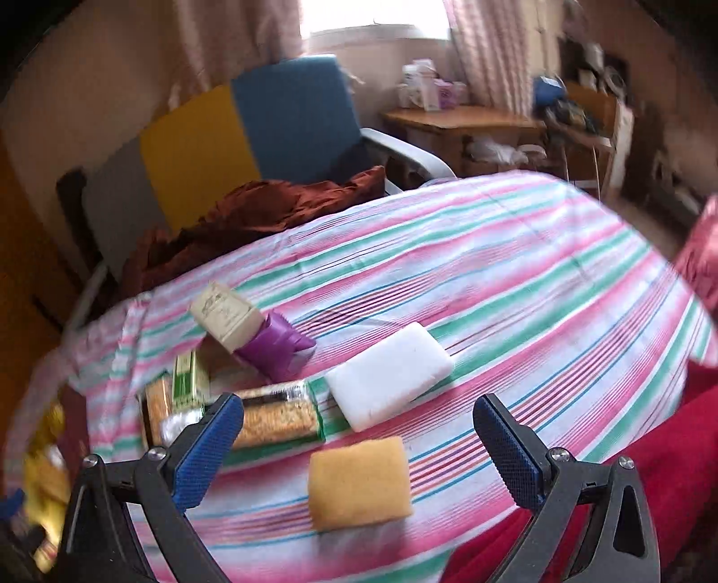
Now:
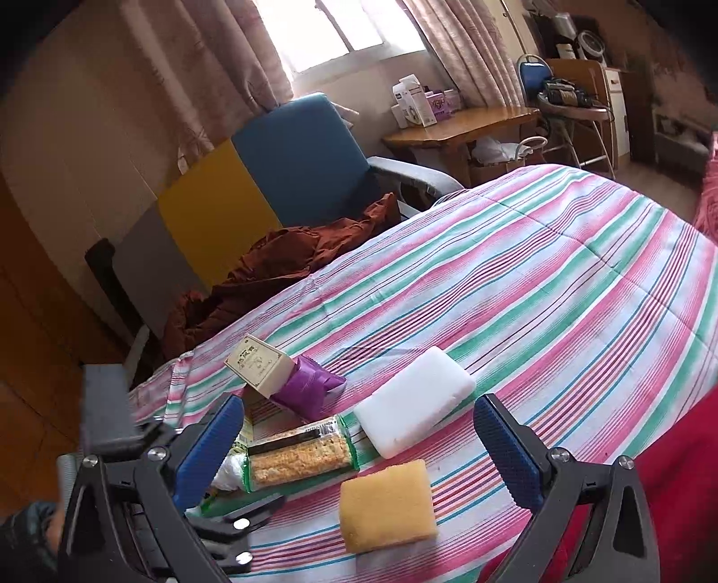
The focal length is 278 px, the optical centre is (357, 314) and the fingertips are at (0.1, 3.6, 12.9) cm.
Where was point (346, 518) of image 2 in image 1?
[316, 493]
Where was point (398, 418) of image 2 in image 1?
[373, 391]
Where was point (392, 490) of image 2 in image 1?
[368, 467]
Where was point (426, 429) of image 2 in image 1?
[401, 405]
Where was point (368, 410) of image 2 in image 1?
[341, 378]
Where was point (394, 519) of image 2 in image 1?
[369, 498]
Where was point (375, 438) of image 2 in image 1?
[347, 408]
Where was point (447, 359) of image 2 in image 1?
[429, 338]
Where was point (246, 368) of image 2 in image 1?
[211, 318]
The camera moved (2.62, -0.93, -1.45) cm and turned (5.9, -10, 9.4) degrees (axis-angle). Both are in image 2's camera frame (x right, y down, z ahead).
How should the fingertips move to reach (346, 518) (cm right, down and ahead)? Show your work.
Same point in image 1: (316, 493)
Lens distortion: large, but it mostly cancels out here
With the camera's turn undone = (316, 493) rotated by (-5.9, 10, -9.4) degrees = (398, 537)
Shift in x = 398 - 346 = 52 px
Pixels from centre = 398 - 357 = 41 px
Depth = (focal length * move right - pixels from centre * move ahead) / shift = (278 * 2.62 - 41 * (-1.45)) / 52 = (728.36 - (-59.45)) / 52 = 787.81 / 52 = 15.2 cm
Right of the camera: about -0.7 cm
Down from the camera: about 14.0 cm
Offset = (right, down, depth) - fingertips = (-0.7, 14.0, 15.2) - (0.1, 3.6, 12.9) = (-0.8, 10.4, 2.3) cm
Between the fingers? no
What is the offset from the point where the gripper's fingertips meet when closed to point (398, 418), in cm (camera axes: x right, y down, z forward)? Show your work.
Same point in image 1: (373, 391)
Lens distortion: small
With the camera's turn undone = (373, 391) rotated by (-5.9, 10, -9.4) degrees = (440, 418)
Shift in x = 440 - 398 = 42 px
Pixels from centre = 440 - 357 = 83 px
Depth = (focal length * move right - pixels from centre * move ahead) / shift = (278 * 2.62 - 83 * (-1.45)) / 42 = (728.36 - (-120.35)) / 42 = 848.71 / 42 = 20.2 cm
Right of the camera: about 3.1 cm
Down from the camera: about 8.0 cm
Offset = (right, down, depth) - fingertips = (3.1, 8.0, 20.2) - (0.1, 3.6, 12.9) = (3.0, 4.4, 7.3) cm
Between the fingers? no
